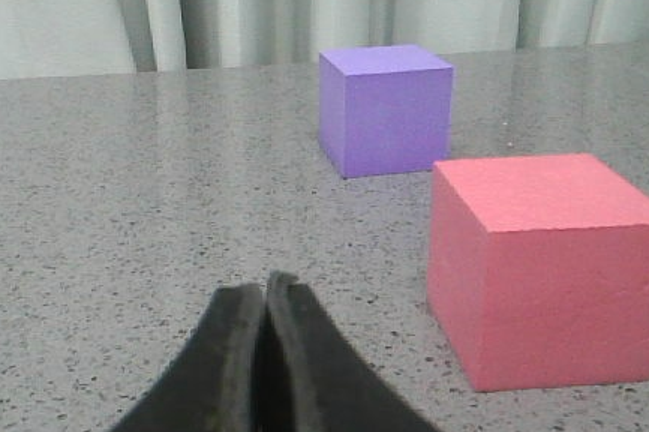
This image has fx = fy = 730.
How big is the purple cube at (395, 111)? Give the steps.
Real span ≈ 7.7 cm
Edges: (320, 111), (448, 111)
Apparent span = 448 - 320 = 128 px
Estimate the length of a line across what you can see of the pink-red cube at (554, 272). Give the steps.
Real span ≈ 8.0 cm
Edges: (549, 156), (560, 384)
Apparent span = √((560 - 549)² + (384 - 156)²) = 228 px
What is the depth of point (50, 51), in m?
0.63
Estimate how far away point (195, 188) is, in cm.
40.5
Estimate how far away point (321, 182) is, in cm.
40.6
